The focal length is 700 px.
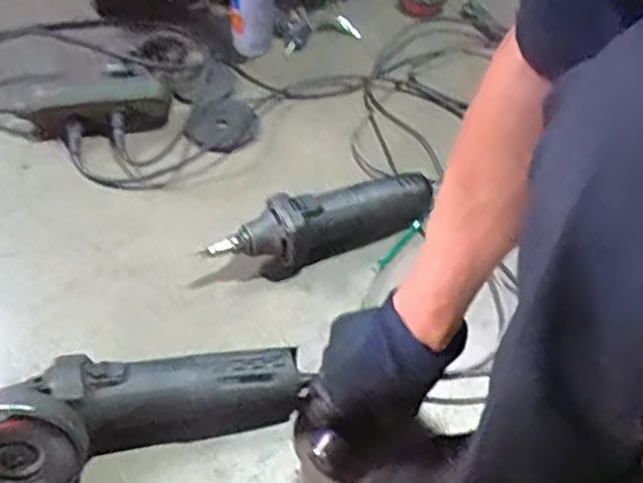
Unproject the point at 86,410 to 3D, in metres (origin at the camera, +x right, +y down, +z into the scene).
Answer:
(-0.197, 0.142, 0.592)

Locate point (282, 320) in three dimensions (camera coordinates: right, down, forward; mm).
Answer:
(-41, 83, 741)

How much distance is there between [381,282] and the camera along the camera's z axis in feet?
2.54

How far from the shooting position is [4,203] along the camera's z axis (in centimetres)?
80.5

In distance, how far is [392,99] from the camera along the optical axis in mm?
968

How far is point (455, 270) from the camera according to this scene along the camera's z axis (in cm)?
52.2

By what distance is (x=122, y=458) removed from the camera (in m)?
0.62

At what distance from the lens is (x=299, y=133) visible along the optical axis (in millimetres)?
922

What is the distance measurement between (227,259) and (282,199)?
0.292 ft

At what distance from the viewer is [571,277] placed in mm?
327

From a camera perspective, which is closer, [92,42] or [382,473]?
[382,473]

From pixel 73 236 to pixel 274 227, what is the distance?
232mm

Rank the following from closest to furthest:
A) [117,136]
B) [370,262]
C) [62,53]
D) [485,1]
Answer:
[370,262] < [117,136] < [62,53] < [485,1]

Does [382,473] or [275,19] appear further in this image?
[275,19]

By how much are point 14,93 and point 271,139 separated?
0.34 meters

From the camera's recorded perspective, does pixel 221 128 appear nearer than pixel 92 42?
Yes

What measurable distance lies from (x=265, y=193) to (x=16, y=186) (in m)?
0.29

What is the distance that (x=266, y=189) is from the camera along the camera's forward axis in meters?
0.86

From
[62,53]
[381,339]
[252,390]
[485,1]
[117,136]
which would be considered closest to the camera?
[381,339]

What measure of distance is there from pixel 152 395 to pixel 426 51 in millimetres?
662

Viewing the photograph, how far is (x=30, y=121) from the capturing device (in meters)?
0.88

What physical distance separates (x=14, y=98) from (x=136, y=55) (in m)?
0.17

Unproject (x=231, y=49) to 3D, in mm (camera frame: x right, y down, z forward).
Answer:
(-128, -275, 998)
